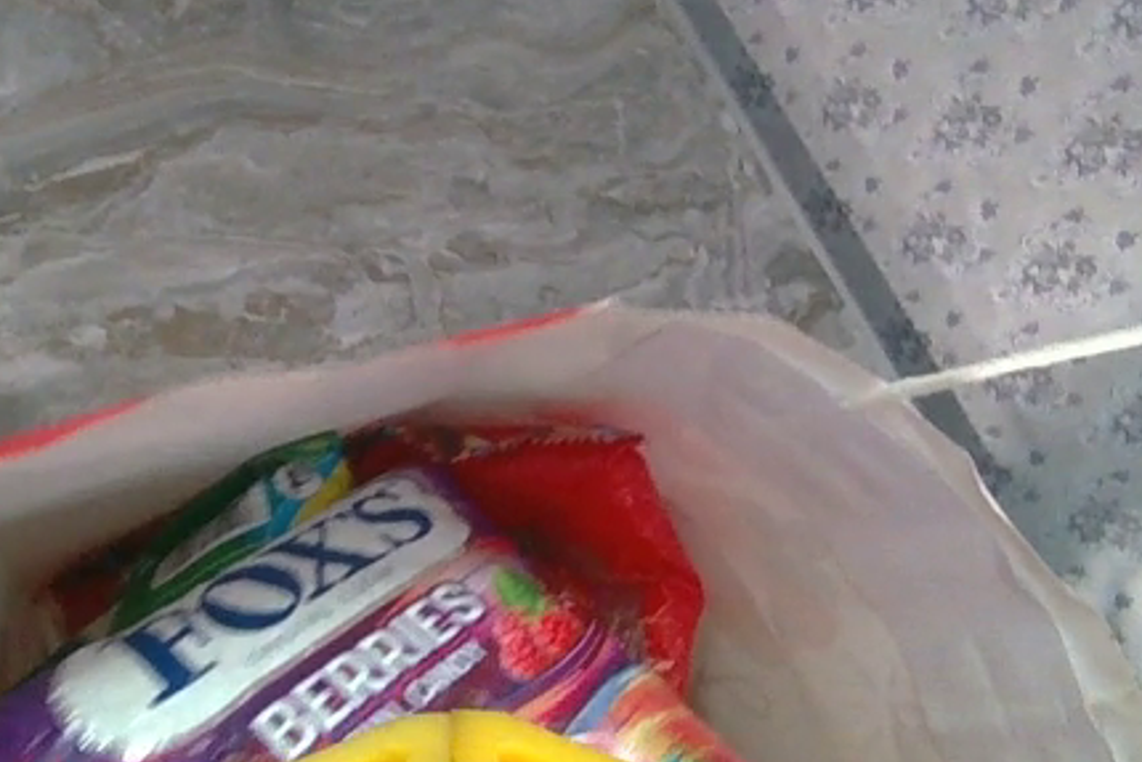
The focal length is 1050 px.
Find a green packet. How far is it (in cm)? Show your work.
Position in the image: (301, 476)
Edges: (120, 592), (343, 448)
Apparent size = √((343 − 120)² + (592 − 448)²) = 265 px
Real size ≈ 5.6 cm
Depth = focal length × real size / apparent size = 1050 × 5.6 / 265 = 22.2 cm
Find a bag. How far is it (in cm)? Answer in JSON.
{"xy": [891, 662], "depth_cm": 23.0}
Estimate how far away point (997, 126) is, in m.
0.687
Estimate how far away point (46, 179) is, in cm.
51.3
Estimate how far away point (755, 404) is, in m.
0.215
